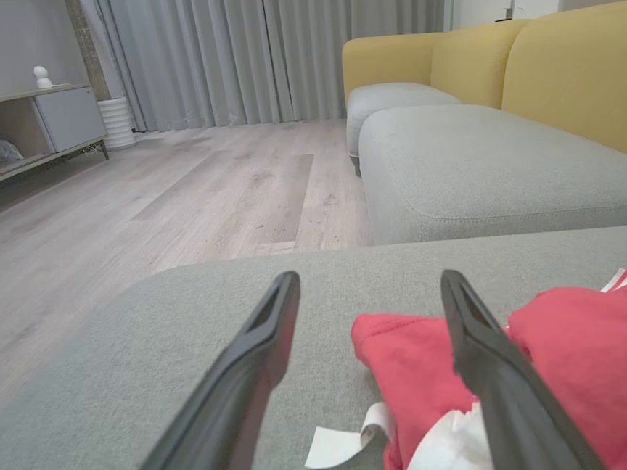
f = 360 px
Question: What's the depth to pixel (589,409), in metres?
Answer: Estimated at 0.127 metres.

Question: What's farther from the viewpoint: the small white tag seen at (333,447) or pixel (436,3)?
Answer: The more distant is pixel (436,3).

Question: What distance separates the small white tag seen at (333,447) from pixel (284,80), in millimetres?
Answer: approx 3659 millimetres

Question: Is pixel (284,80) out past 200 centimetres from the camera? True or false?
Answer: True

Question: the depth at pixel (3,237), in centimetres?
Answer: Estimated at 163.2 centimetres.

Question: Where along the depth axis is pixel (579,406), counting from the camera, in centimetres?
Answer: I'd estimate 12.8 centimetres.

